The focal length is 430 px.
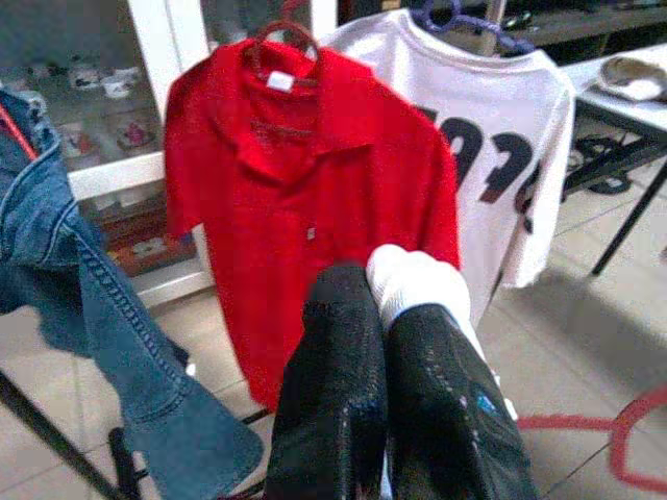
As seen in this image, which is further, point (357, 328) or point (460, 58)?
point (460, 58)

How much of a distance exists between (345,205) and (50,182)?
0.953 feet

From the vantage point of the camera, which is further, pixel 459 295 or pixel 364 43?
pixel 364 43

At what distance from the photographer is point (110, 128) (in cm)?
86.3

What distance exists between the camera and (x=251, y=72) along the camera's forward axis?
44.2 centimetres

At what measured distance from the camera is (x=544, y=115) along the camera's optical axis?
528 mm

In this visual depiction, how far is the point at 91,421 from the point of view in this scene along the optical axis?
91.3 cm

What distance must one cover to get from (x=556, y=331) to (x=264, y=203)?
910 millimetres

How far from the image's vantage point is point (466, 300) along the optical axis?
0.08 metres

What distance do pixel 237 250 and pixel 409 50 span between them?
1.094ft

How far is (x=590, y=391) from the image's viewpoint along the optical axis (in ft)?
3.18

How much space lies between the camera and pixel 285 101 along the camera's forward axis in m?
0.45

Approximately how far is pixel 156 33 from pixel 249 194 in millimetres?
457

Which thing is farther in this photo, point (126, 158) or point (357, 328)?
point (126, 158)

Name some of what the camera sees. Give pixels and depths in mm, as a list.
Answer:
- white cloth [417, 286]: 78 mm

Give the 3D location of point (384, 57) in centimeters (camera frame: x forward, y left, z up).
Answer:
(51.7, -5.8, 23.5)

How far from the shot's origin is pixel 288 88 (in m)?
0.44

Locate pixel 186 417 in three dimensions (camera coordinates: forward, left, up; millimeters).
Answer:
(483, 172, -191)
